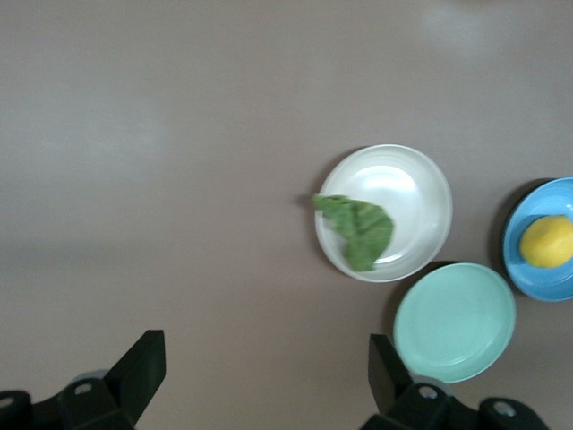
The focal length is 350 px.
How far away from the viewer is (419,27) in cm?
48.4

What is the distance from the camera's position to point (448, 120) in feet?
1.672

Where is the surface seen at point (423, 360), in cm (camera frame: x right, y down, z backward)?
(21.2, 22.5, -54.8)

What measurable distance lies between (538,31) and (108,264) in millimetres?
704

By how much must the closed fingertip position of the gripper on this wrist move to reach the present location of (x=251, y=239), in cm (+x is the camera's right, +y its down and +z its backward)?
(-4.4, -3.3, -33.4)

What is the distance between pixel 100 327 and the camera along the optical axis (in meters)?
0.489

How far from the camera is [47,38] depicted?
16.77 inches

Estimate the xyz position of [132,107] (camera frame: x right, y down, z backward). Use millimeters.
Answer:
(-206, -145, -451)

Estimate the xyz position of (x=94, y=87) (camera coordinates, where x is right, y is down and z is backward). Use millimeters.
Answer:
(-250, -169, -441)

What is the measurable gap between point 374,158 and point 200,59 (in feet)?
0.883

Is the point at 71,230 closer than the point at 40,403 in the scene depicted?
No

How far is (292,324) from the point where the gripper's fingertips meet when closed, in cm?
37.5

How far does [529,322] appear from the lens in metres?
0.586

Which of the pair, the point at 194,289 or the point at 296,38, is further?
the point at 194,289

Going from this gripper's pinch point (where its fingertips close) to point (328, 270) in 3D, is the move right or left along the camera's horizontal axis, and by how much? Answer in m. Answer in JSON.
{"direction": "right", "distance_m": 0.069}

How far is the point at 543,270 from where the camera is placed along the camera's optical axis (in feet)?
1.832

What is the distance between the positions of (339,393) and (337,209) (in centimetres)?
30.3

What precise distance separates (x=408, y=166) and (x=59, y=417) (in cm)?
48.5

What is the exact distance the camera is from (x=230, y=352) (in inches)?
20.46

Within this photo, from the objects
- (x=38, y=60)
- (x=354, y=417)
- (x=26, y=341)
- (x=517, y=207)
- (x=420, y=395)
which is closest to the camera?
(x=420, y=395)

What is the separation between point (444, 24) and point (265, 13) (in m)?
0.254

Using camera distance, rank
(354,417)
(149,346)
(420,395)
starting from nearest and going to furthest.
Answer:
(420,395) → (149,346) → (354,417)

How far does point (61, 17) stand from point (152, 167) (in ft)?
0.684

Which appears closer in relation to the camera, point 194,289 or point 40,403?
point 40,403

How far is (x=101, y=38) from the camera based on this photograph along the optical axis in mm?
434

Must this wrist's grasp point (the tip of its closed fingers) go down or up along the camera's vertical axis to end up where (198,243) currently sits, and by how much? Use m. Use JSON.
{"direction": "up", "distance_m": 0.028}

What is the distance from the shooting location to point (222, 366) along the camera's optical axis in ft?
1.711
